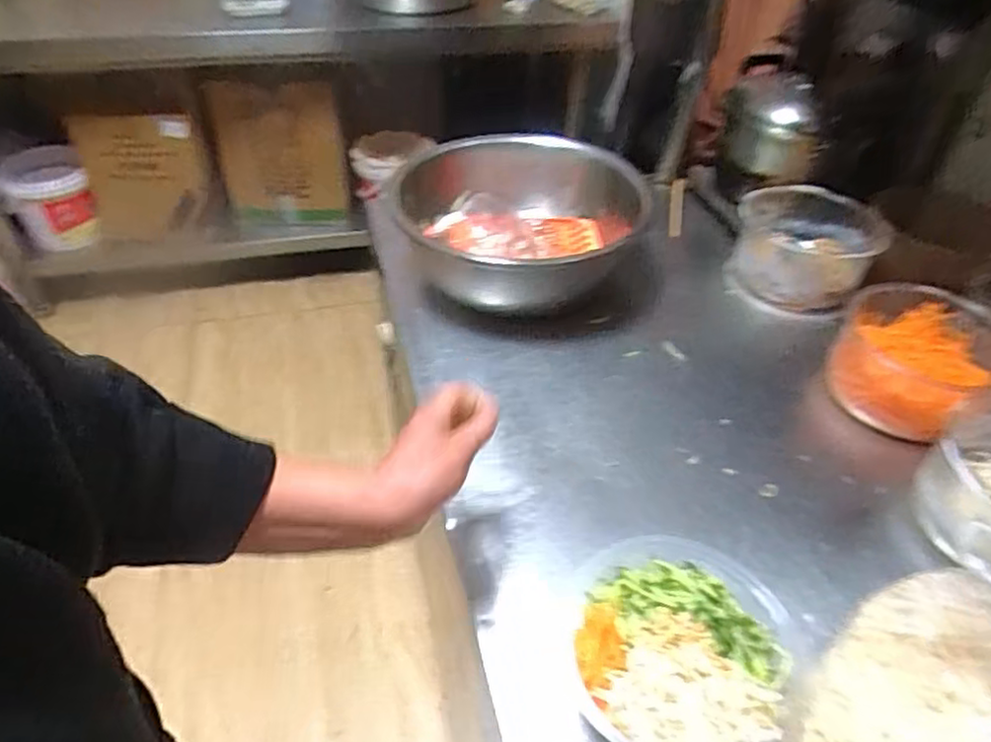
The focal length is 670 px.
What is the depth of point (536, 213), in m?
0.838
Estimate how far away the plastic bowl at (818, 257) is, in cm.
91.9
